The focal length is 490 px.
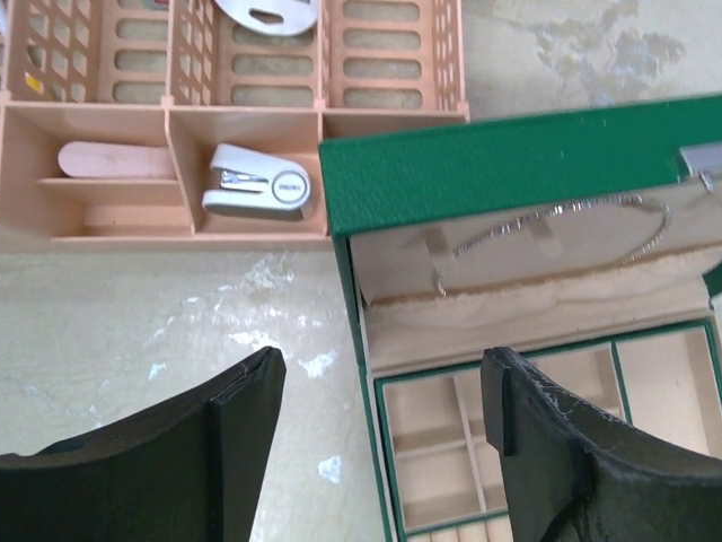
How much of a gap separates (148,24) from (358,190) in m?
0.322

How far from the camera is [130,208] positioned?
0.337 m

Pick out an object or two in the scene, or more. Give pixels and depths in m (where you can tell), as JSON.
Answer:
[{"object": "peach plastic organizer", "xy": [380, 111]}, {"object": "thin silvery chain", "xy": [560, 211]}, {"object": "white stapler", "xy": [255, 181], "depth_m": 0.301}]

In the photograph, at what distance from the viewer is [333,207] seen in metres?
0.126

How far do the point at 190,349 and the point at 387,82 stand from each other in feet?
0.768

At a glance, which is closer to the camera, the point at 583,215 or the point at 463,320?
the point at 583,215

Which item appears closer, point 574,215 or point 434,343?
point 574,215

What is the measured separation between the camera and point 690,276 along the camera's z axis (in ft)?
0.890

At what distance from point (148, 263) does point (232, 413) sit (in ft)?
0.879

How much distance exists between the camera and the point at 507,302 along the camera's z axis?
0.810 feet

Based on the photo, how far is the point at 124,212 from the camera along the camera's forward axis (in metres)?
0.337

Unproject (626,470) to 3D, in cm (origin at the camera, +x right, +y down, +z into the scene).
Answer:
(3.4, 2.5, 5.7)

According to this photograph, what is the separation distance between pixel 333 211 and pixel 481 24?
320 mm

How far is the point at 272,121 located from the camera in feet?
0.914

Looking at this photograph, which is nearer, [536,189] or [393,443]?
[536,189]

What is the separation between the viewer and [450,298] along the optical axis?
0.235 metres

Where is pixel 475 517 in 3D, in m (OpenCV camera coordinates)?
(0.067, 0.143, 0.273)

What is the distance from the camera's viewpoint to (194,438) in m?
0.089
